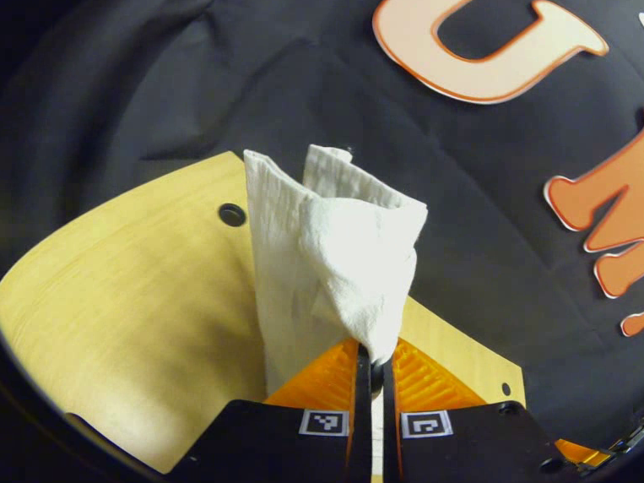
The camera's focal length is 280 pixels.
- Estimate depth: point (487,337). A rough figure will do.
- 62 cm.
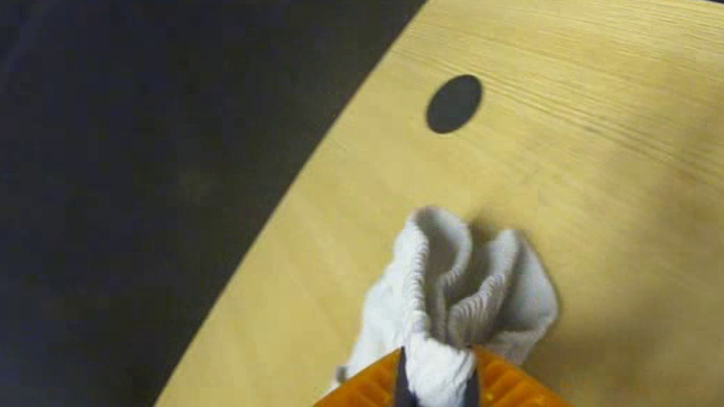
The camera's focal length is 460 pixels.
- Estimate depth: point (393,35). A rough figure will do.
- 43 cm.
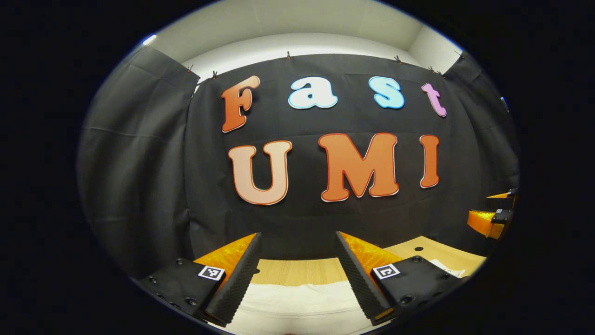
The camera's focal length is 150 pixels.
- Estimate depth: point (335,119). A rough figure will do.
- 63 cm.
